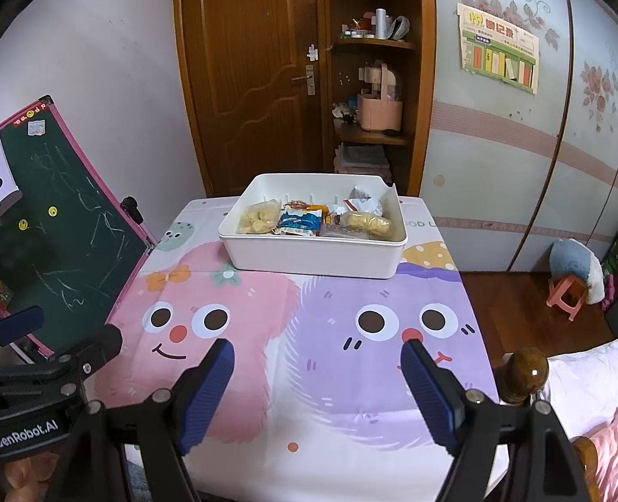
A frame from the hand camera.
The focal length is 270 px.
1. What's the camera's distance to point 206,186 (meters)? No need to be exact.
1.78 meters.
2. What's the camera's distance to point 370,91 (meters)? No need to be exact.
1.25 meters.
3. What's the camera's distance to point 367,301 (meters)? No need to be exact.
0.41 meters.
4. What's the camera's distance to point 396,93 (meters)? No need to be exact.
0.94 meters.
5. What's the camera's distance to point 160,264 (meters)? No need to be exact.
0.51 meters.
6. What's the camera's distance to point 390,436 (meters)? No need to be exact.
0.24 meters.
